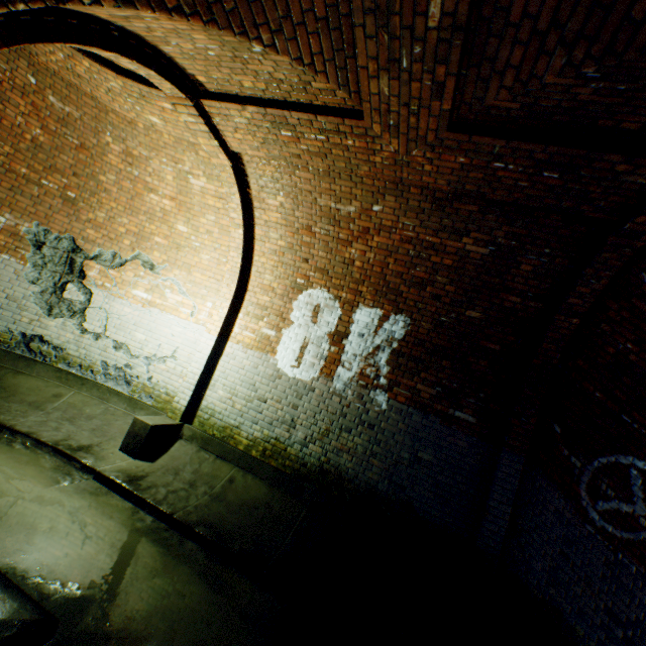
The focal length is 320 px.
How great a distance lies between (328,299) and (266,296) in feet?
3.82

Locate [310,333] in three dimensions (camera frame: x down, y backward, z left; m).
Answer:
(0.18, -5.54, 0.22)

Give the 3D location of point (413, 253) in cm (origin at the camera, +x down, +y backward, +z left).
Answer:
(-100, -469, -131)

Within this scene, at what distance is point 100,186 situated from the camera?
5.86m

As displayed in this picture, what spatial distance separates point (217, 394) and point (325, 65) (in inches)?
192

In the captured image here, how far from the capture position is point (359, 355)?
5270 millimetres

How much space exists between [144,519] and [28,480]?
1.33 metres

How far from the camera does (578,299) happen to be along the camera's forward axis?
3.91 m

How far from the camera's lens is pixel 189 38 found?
112 inches

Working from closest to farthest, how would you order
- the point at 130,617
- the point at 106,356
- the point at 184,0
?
the point at 184,0 < the point at 130,617 < the point at 106,356

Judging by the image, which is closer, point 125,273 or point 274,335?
point 274,335

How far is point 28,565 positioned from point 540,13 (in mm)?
5352

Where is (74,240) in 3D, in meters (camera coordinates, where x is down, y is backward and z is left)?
(-1.54, -6.05, 4.66)

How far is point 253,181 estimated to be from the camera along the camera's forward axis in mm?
5035

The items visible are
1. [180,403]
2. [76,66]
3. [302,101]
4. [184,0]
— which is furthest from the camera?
[180,403]

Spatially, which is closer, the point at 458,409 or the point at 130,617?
the point at 130,617

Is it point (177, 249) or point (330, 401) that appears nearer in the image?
point (330, 401)

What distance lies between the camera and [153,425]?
4848 millimetres

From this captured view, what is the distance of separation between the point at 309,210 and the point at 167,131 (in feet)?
7.70

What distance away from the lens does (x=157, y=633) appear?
2.44 meters

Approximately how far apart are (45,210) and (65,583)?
6.02 metres

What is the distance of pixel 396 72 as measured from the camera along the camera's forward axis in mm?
2654

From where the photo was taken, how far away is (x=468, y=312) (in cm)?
472
